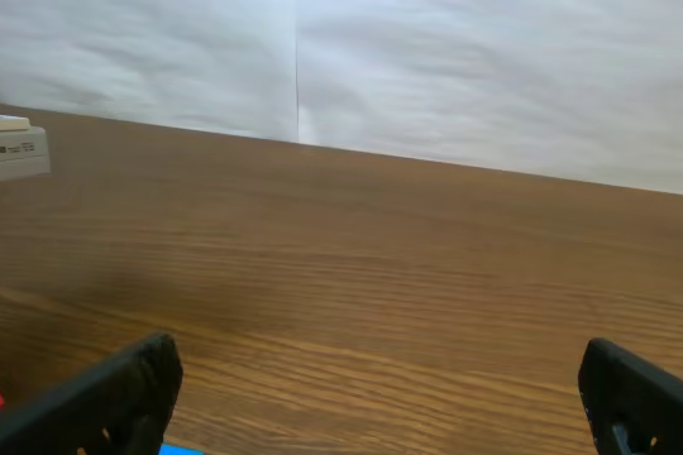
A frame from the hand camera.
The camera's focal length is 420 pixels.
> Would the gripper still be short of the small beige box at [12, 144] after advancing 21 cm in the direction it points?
No
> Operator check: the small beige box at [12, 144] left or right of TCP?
Left
